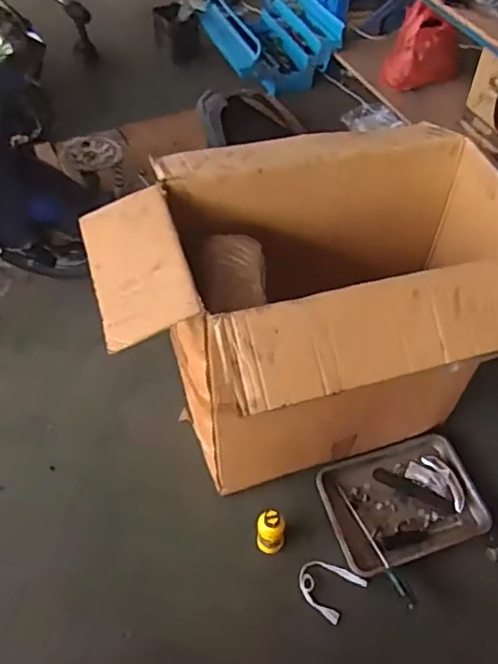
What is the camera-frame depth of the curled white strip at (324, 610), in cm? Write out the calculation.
Edges: (297, 576), (367, 585)
Actual size parallel to the image plane ≈ 16.4 cm
Size in the image = sqrt((367 - 297)^2 + (585 - 576)^2) = 71 px
Focal length ≈ 590 px
Distance = focal length * actual size / size in the image = 590 * 16.4 / 71 = 136.3 cm
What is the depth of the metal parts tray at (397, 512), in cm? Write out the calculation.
Edges: (331, 527), (468, 474)
Actual size parallel to the image plane ≈ 37.5 cm
Size in the image = sqrt((468 - 331)^2 + (527 - 474)^2) = 147 px
Distance = focal length * actual size / size in the image = 590 * 37.5 / 147 = 150.5 cm
